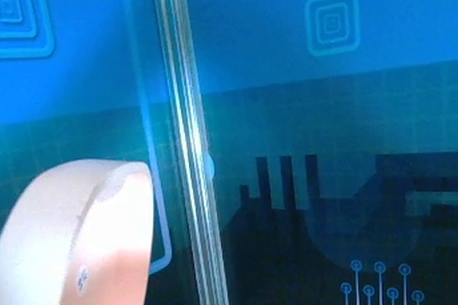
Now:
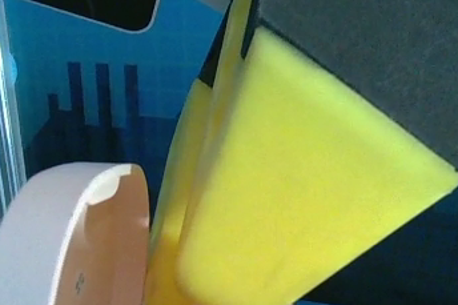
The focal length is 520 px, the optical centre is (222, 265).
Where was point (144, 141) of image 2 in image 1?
[326, 220]
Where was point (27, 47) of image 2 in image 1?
[222, 148]
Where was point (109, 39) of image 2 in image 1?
[291, 135]
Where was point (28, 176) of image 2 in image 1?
[224, 255]
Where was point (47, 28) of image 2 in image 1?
[238, 132]
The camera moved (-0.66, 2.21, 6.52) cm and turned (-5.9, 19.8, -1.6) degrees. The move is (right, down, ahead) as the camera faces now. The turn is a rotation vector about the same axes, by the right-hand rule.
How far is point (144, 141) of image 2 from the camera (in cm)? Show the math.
Same point in image 1: (326, 220)
Lens distortion: small
Corrected for the turn = (326, 220) rotated by (5.9, -19.8, 1.6) degrees = (146, 166)
Parallax in y = 166 - 141 = 25 px
Pixels from centre = 166 - 265 = -99 px
Depth = (focal length × move down - pixels from centre × move ahead) / parallax = (520 × 2.21 - (-99) × 6.52) / 25 = (1149.2 - (-645.48)) / 25 = 1794.68 / 25 = 71.8 cm
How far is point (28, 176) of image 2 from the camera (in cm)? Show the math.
Same point in image 1: (224, 255)
Lens distortion: small
Corrected for the turn = (224, 255) rotated by (5.9, -19.8, 1.6) degrees = (37, 196)
Parallax in y = 196 - 176 = 20 px
Pixels from centre = 196 - 265 = -69 px
Depth = (focal length × move down - pixels from centre × move ahead) / parallax = (520 × 2.21 - (-69) × 6.52) / 20 = (1149.2 - (-449.88)) / 20 = 1599.08 / 20 = 80.0 cm
